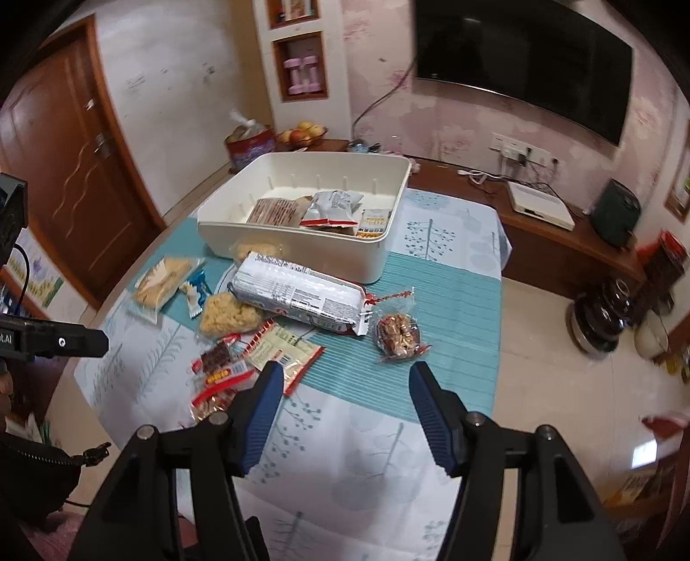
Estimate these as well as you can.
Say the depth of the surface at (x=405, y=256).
approximately 38.7 centimeters
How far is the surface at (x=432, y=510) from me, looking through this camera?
approximately 18.6 centimeters
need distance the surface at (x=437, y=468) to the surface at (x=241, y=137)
approximately 135.7 centimeters
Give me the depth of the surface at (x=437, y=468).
approximately 21.3 centimeters
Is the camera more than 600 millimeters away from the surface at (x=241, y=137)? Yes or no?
yes
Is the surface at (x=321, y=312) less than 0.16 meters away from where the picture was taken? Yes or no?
no
